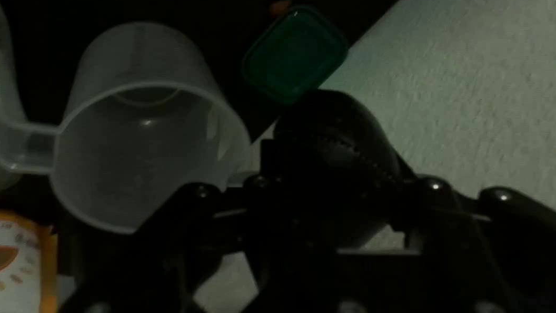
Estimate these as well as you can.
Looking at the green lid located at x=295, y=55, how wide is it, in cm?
9.0 centimeters.
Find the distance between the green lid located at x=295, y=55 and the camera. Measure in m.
0.370 meters.
